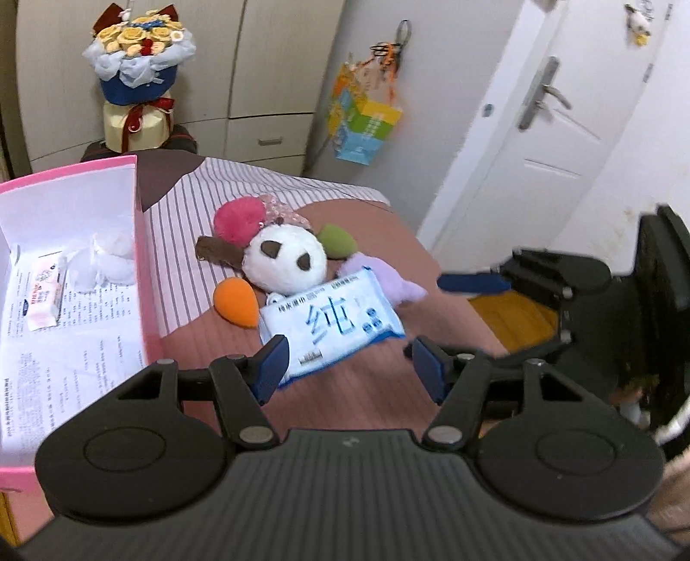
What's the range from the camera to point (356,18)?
Looking through the camera, point (356,18) is about 33.6 inches away.
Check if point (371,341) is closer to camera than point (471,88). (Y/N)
Y
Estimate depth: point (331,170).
The distance between the lens and point (331,170) is 45.9 inches.
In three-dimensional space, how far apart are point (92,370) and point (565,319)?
The Euclidean distance from point (92,370) to point (565,319) measures 14.7 inches.
